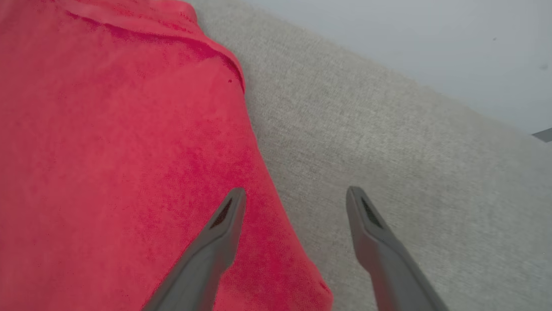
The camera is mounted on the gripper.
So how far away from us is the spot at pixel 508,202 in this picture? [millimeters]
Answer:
178 mm
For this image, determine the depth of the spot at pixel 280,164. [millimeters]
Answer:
166 mm
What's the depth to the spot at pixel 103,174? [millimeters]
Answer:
153 mm
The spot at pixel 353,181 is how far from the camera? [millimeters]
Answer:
167 mm
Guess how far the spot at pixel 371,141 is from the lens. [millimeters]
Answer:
175 mm
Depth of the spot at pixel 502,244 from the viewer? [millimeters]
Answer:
170 mm
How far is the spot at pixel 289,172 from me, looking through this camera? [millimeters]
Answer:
166 mm
